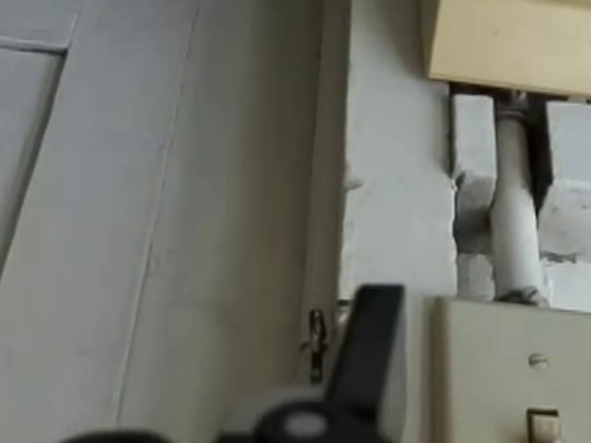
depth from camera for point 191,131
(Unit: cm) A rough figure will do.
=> 49 cm.
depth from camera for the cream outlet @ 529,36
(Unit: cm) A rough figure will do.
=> 43 cm.
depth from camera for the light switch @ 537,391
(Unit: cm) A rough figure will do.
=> 34 cm.
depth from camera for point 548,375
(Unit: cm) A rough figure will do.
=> 34 cm.
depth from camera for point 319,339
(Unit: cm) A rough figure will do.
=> 37 cm.
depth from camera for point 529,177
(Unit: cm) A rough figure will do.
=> 42 cm.
